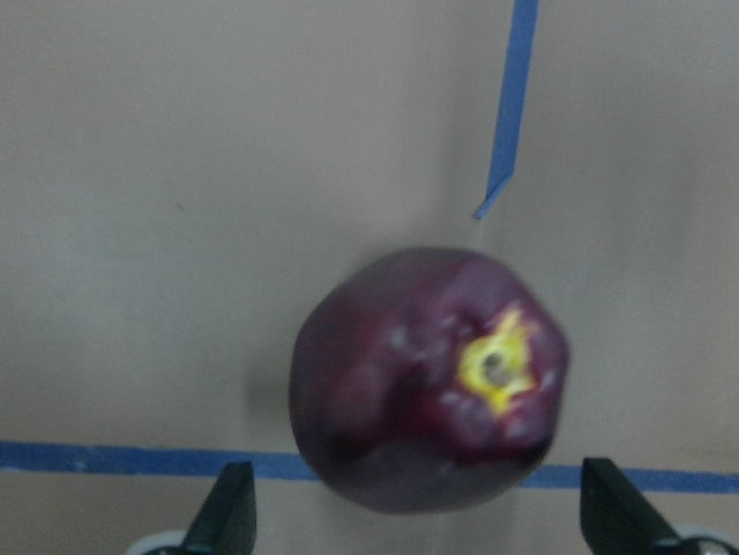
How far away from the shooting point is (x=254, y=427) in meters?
0.193

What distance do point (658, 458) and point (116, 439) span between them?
0.217m

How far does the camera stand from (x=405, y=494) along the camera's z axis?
14.9 centimetres

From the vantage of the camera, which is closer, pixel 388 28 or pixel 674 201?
pixel 388 28

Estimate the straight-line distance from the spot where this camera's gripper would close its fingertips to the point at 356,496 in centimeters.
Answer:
1.9

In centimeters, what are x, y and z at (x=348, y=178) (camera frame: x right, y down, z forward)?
(-0.9, -3.6, 19.3)

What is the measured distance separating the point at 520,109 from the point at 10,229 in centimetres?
18.3

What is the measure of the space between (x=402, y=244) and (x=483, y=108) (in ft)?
0.196

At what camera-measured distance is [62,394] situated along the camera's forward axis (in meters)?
0.179

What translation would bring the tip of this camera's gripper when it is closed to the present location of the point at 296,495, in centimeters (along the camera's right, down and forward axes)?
(-4.1, 2.2, 3.8)

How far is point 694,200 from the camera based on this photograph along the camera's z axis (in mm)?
223

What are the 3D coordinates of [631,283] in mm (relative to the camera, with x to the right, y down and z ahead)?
(106, 2, 220)

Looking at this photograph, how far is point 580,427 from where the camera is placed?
220 mm

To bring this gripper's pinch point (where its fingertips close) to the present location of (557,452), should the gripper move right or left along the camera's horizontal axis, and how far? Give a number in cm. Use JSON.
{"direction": "right", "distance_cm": 6.3}

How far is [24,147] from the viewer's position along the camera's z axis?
0.562 ft

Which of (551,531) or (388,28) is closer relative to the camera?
(388,28)

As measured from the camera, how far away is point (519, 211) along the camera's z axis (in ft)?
0.681

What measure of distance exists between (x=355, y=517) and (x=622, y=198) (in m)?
0.164

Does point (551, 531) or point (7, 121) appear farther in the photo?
point (551, 531)

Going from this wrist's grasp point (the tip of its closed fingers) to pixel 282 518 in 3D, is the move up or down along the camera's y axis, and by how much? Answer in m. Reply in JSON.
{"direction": "down", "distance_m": 0.031}

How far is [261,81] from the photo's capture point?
184mm

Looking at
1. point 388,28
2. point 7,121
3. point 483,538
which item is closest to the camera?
point 7,121

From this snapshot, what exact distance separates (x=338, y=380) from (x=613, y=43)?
17.0cm

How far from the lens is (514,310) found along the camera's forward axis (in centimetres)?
15.9

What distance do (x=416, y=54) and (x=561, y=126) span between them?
6.3 centimetres

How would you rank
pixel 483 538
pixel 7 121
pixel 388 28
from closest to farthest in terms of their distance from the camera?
pixel 7 121 → pixel 388 28 → pixel 483 538

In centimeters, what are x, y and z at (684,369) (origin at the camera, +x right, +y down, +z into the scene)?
(13.3, 3.8, 22.9)
